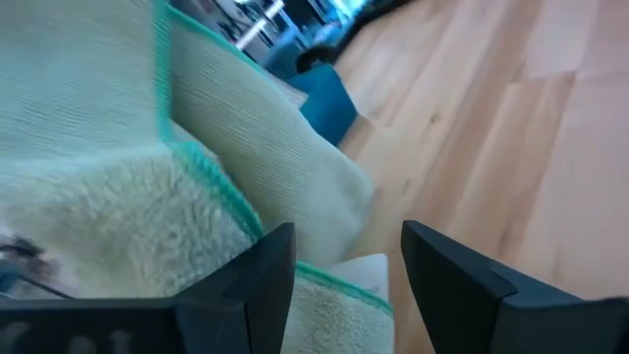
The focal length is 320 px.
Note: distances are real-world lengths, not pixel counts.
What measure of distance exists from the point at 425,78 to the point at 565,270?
255mm

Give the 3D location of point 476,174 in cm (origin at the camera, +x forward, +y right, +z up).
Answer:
(21.8, 10.9, 0.4)

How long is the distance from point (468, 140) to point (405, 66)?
195mm

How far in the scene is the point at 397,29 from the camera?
0.512 metres

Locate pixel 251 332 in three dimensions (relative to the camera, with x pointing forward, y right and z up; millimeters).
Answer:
(60, -13, -29)

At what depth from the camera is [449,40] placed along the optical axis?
1.216 ft

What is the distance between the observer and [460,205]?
210mm

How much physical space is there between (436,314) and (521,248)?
11.5 centimetres

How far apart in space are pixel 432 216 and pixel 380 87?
9.42 inches

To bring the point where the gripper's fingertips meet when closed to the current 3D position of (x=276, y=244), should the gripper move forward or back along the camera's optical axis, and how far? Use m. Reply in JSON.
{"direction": "back", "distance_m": 0.024}

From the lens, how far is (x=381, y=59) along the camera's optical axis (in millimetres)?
471

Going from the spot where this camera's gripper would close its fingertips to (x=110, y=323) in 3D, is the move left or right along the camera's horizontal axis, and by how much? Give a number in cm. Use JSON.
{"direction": "left", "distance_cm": 3.3}

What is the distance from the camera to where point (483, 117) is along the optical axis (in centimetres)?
24.9

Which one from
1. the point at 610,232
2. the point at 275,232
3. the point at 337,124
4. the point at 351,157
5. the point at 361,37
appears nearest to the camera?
the point at 275,232

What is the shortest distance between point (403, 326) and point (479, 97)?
0.197 m

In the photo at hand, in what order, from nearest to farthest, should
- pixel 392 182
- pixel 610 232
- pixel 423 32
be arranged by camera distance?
pixel 610 232
pixel 392 182
pixel 423 32

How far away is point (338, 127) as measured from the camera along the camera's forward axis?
37.8 centimetres

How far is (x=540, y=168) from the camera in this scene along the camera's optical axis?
0.189 metres

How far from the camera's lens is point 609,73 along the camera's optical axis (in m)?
0.201

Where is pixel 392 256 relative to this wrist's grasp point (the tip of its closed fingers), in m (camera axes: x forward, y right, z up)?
(0.109, 0.042, -0.033)

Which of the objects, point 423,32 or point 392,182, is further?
point 423,32

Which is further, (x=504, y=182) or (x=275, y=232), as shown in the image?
(x=504, y=182)

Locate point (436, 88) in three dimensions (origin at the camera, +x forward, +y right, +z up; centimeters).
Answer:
(32.0, 12.1, 9.2)

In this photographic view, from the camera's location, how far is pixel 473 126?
250 mm

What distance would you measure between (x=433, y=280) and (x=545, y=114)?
0.632 ft

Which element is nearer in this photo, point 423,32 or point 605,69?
point 605,69

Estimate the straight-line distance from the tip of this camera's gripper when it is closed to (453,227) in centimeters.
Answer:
12.1
